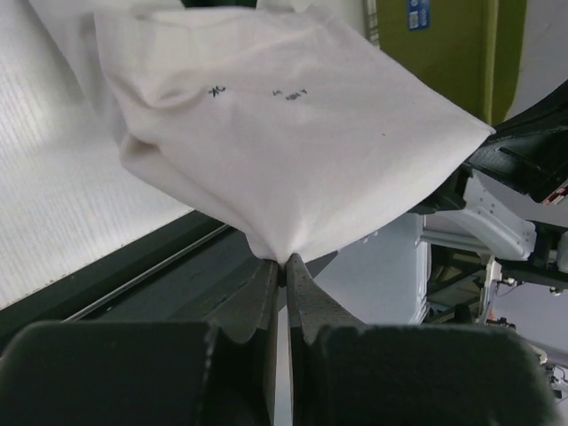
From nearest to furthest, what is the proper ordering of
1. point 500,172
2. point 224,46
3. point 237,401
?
point 237,401 → point 224,46 → point 500,172

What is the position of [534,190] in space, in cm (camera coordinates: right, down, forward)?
(21.7, -2.3, 29.5)

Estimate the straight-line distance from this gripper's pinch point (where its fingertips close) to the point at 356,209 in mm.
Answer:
43

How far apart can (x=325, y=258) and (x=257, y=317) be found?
401 millimetres

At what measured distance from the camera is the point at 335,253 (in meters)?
0.50

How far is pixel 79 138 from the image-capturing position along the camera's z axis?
0.22m

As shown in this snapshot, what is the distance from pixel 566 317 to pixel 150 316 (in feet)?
4.56

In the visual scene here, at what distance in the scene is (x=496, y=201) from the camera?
47.2cm

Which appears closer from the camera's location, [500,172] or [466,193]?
[500,172]

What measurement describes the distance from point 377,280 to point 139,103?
54.9cm

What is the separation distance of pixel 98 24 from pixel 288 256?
0.15 metres

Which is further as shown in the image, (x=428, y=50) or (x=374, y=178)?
(x=428, y=50)

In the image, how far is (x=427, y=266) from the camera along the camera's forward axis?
881 millimetres

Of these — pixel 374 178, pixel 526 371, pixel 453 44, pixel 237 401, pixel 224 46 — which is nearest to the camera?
pixel 526 371

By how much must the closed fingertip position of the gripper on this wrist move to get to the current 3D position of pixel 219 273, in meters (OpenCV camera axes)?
(-0.056, 0.036, 0.184)

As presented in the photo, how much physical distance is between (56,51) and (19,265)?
0.13 m

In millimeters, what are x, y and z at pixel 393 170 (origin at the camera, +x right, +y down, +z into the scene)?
(55, -23, 171)

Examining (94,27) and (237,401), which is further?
(94,27)

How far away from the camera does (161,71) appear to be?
0.19 m

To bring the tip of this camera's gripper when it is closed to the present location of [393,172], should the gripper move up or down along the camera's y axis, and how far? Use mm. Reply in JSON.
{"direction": "up", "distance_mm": 39}

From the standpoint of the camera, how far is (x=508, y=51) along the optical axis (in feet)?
1.98

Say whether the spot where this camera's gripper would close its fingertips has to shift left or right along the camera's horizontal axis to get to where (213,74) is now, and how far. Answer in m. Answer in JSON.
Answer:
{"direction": "left", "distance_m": 0.038}

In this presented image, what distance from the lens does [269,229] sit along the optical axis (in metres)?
0.14

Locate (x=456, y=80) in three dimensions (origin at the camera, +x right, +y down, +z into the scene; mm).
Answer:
(232, -180, 458)

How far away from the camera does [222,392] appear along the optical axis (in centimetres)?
4.7

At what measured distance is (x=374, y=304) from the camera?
64.6cm
